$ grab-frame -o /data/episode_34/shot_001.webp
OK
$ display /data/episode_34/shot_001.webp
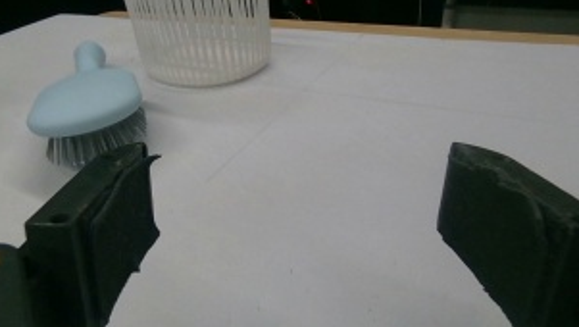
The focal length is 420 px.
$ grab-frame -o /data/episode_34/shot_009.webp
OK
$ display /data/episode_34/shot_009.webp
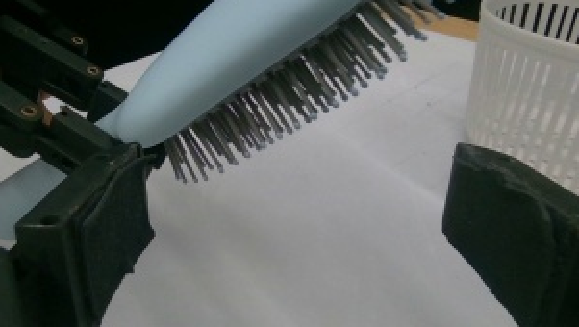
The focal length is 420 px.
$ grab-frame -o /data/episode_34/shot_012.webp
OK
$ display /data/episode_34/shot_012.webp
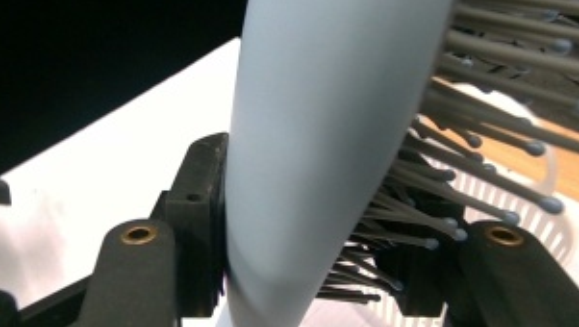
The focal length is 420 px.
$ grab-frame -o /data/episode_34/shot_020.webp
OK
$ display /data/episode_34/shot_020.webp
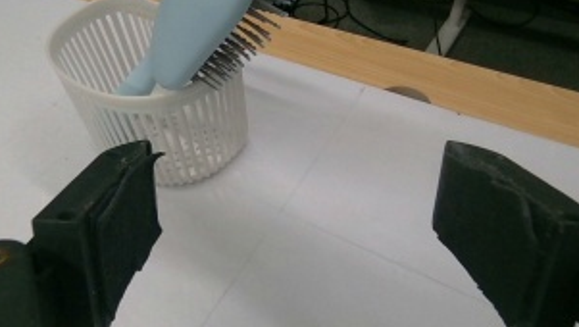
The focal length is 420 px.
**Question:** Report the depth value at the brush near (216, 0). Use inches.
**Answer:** 7 inches

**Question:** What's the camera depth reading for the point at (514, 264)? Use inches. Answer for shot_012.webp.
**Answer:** 3 inches

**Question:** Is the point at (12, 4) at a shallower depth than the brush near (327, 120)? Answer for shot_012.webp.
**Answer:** no

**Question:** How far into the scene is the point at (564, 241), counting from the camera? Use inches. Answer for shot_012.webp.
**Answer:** 13 inches

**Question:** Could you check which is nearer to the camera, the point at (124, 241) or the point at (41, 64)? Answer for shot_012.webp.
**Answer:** the point at (124, 241)

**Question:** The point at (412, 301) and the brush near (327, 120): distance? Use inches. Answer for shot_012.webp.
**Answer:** 2 inches

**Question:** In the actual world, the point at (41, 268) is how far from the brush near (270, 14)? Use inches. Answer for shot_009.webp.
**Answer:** 4 inches

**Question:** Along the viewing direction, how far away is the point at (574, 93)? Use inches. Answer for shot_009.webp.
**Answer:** 9 inches

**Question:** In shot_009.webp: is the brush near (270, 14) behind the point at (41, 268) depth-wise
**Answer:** yes

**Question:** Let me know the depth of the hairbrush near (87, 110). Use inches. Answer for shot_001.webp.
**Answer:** 9 inches

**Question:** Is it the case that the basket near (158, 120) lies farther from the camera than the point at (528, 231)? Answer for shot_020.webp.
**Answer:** yes

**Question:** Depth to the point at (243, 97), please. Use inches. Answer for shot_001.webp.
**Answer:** 13 inches

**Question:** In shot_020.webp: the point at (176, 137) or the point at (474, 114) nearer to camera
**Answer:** the point at (176, 137)

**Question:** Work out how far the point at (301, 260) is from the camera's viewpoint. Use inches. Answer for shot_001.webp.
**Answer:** 8 inches

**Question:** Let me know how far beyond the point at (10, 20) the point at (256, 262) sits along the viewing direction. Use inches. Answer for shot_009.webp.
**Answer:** 3 inches

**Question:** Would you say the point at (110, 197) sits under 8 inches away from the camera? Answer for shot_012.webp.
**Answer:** no

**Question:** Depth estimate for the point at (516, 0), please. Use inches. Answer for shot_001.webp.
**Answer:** 58 inches

